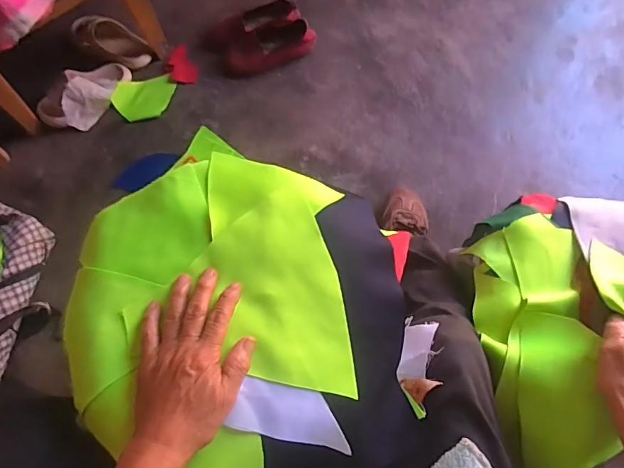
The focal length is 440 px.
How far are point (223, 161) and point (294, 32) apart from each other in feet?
2.250

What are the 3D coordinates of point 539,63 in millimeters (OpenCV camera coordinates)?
(550, -410, 1127)

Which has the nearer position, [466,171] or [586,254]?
[586,254]

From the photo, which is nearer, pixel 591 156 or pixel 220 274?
pixel 220 274

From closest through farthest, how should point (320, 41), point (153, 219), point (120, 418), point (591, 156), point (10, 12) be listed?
point (120, 418), point (153, 219), point (10, 12), point (591, 156), point (320, 41)

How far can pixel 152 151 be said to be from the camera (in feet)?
3.478

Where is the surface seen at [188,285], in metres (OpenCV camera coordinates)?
(-0.123, 0.052, 0.435)

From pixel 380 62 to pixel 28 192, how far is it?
873 millimetres

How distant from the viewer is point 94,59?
1.089m

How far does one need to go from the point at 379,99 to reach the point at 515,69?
347mm

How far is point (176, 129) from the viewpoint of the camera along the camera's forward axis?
3.516ft

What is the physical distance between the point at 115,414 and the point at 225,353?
116 mm

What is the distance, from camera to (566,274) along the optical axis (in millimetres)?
549

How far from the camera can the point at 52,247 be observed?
3.076 ft

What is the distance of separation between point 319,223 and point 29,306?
73.3 centimetres

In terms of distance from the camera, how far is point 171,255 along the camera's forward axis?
0.451m

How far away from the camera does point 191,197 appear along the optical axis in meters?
0.472

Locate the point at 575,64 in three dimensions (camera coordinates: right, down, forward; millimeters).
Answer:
(632, -403, 1119)

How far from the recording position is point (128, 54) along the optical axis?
1.115 meters

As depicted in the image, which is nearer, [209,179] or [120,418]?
[120,418]

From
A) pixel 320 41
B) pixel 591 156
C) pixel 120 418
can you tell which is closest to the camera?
pixel 120 418

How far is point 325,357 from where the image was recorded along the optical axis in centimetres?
41.2

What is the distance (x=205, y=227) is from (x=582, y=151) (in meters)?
0.916
